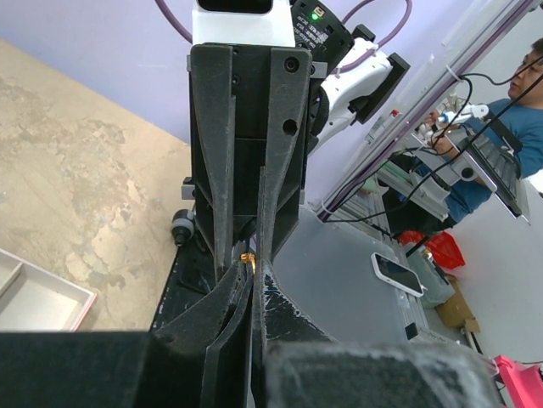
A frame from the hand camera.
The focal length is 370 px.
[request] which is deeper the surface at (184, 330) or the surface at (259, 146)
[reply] The surface at (259, 146).
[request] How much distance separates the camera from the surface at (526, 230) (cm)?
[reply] 262.9 centimeters.
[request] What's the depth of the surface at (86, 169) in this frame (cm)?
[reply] 58.5 centimeters.
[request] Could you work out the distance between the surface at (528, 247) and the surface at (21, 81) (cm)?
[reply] 301.8 centimeters.
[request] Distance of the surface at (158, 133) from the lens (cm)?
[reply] 76.4 centimeters.
